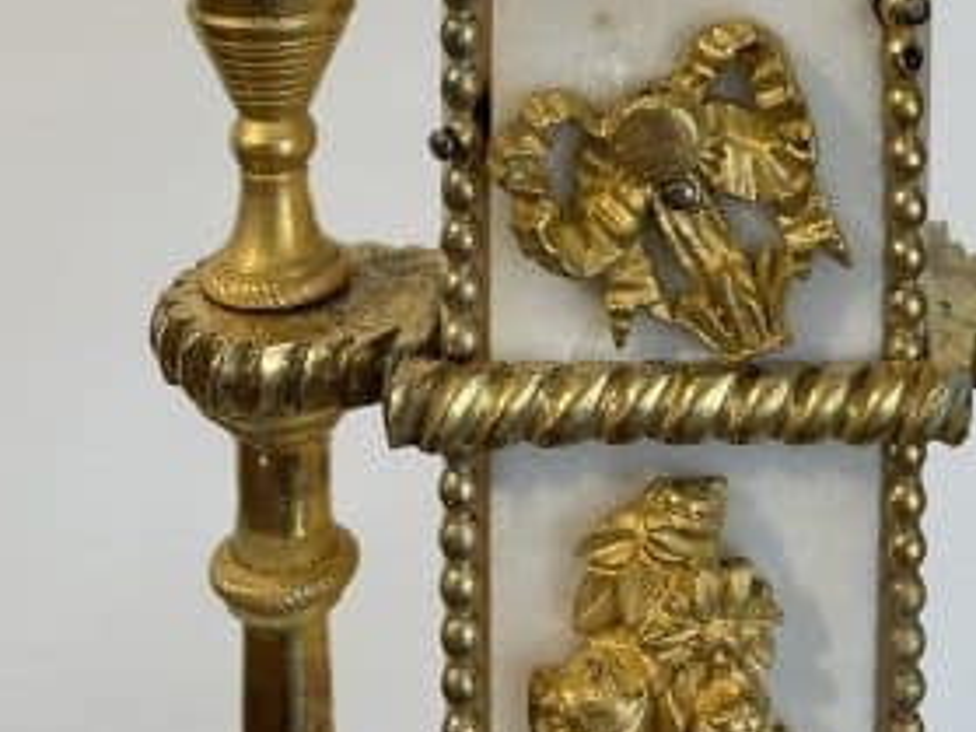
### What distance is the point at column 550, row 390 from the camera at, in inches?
14.8 in

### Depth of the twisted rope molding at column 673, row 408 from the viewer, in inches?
14.8 in

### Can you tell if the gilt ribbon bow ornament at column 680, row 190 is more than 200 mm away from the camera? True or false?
true

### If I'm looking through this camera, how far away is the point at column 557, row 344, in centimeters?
37.9 cm

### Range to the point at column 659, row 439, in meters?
0.378 m

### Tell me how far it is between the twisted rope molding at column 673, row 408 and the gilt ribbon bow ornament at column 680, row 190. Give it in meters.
0.019 m

